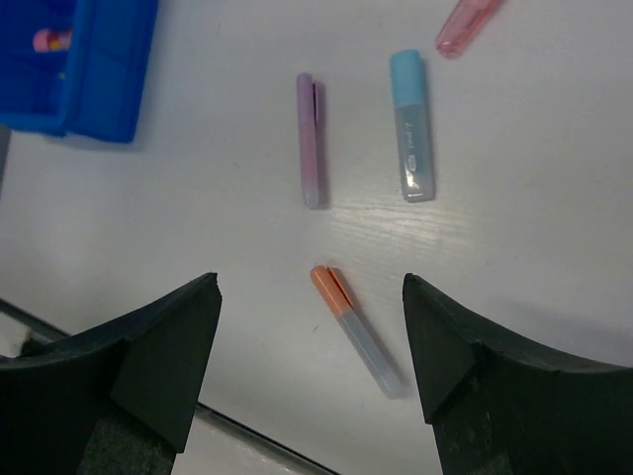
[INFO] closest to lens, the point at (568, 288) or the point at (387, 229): point at (568, 288)
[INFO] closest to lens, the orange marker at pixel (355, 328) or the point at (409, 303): point at (409, 303)
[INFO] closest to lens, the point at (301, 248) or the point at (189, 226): point at (301, 248)
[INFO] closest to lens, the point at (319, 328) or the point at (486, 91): point at (486, 91)
